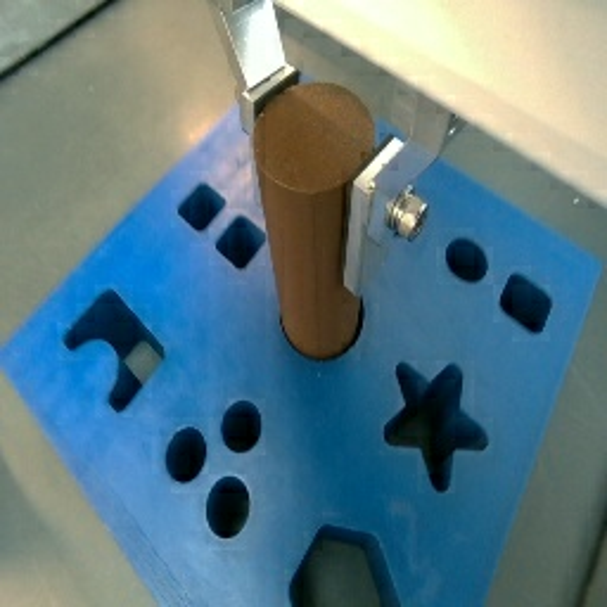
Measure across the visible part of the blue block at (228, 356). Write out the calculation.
True size ≈ 24.4 cm
Edges: (53, 295), (532, 462)
Size in pixels = √((532 − 53)² + (462 − 295)²) = 507 px
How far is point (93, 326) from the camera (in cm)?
20.3
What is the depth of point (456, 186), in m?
0.220
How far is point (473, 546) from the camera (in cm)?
14.6
